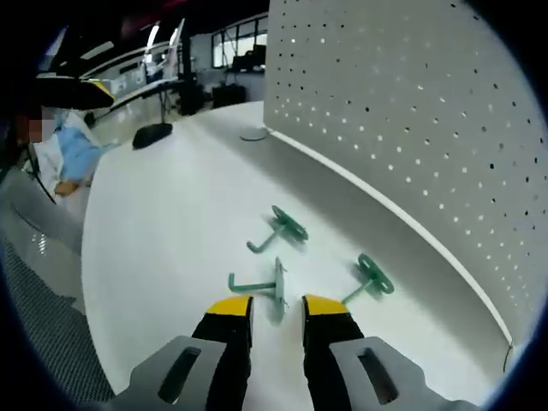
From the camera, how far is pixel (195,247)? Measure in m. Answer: 0.152
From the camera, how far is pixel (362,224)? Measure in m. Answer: 0.182
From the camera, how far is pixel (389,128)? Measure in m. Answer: 0.157
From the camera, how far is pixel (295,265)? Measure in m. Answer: 0.148
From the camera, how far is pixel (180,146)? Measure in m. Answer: 0.281
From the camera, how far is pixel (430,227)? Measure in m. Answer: 0.162
